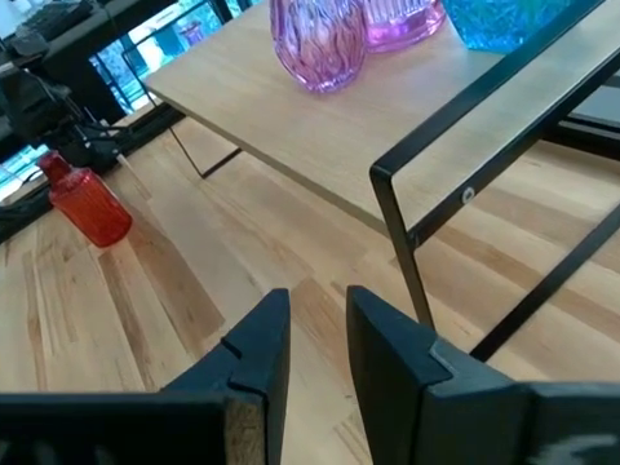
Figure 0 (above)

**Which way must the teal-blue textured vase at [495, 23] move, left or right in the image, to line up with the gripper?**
left

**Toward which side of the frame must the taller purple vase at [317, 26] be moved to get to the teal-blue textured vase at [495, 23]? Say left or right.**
right

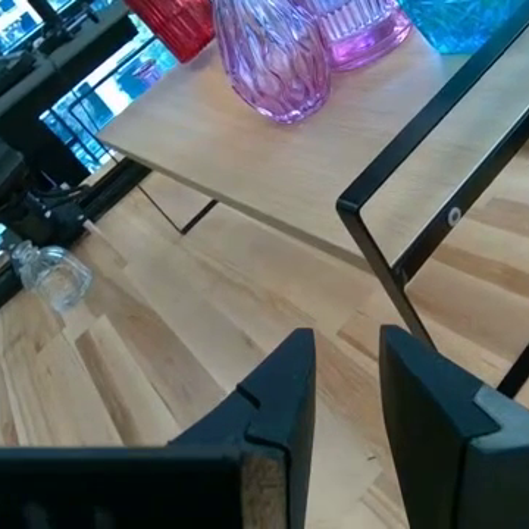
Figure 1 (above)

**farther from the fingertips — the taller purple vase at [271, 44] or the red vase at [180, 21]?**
the red vase

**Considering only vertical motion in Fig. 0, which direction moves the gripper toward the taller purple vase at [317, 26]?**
up

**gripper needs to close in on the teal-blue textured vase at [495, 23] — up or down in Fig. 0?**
up

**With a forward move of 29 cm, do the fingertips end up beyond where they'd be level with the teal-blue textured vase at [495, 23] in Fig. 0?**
yes

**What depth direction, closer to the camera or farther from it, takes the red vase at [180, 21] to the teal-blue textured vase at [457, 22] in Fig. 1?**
closer

